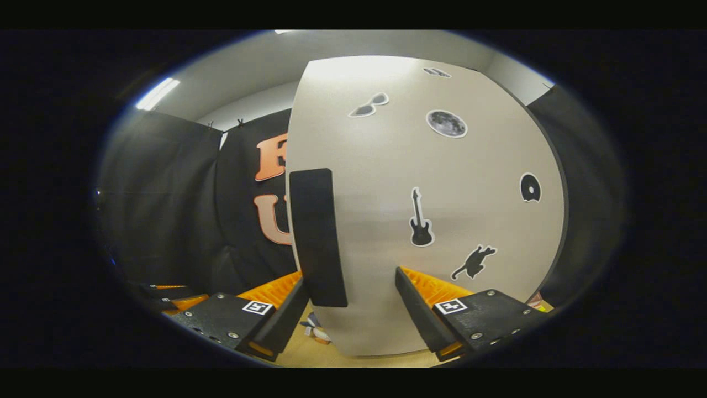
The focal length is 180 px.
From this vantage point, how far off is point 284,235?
64.9 centimetres

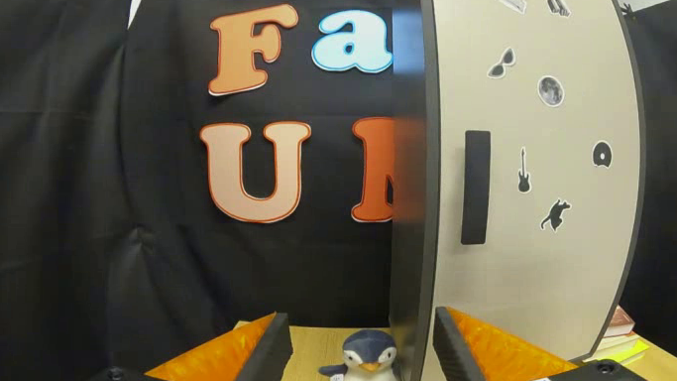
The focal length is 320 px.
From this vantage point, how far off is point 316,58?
82.9 centimetres

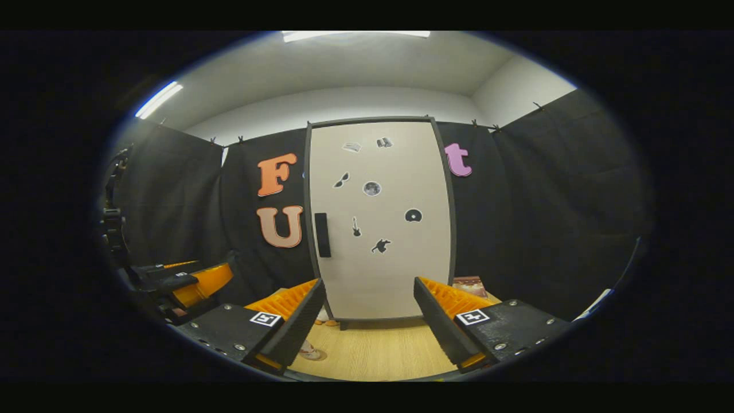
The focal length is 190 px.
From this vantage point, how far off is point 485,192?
93.6 centimetres

